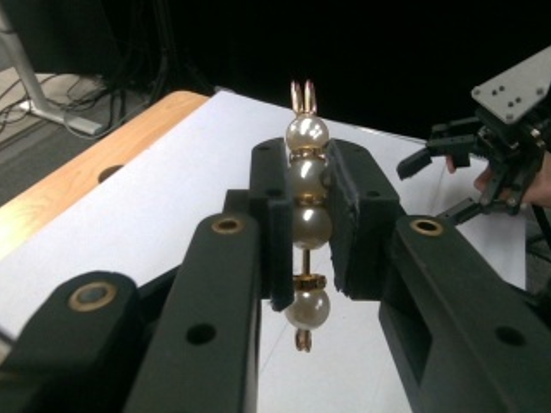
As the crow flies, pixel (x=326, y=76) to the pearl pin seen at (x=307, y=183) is 4 feet.
